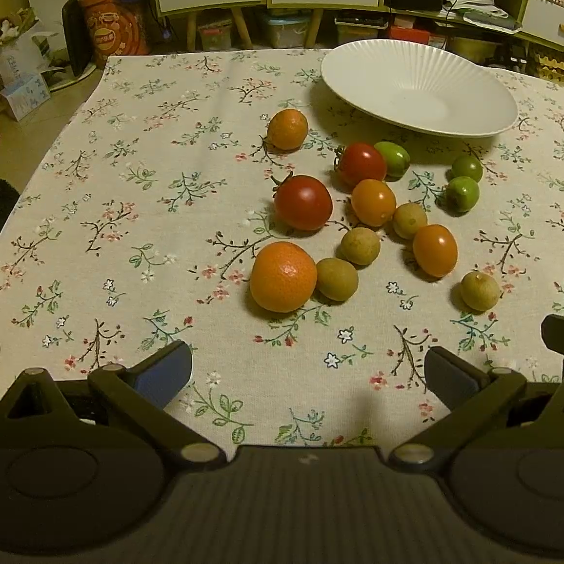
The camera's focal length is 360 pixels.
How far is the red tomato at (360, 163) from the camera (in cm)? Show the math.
Physical span ≈ 3.8 cm
Endpoints: (336, 169), (383, 158)
Apparent span = √((383 − 336)² + (169 − 158)²) = 48 px
Distance from the camera = focal length × physical span ÷ apparent span = 360 × 3.8 ÷ 48 = 28.5 cm
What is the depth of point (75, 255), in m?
0.247
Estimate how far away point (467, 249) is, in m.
0.252
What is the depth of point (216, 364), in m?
0.205
